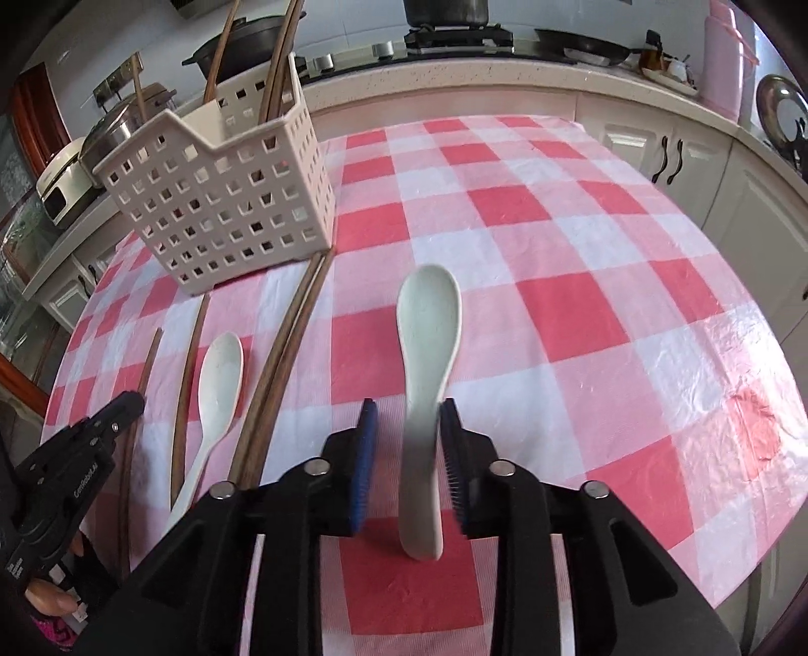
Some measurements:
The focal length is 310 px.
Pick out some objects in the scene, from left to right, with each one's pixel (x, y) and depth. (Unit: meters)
- brown wooden chopstick: [179, 442]; 0.149 m
- white plastic basket: [217, 195]; 0.163 m
- brown wooden chopstick: [252, 472]; 0.135 m

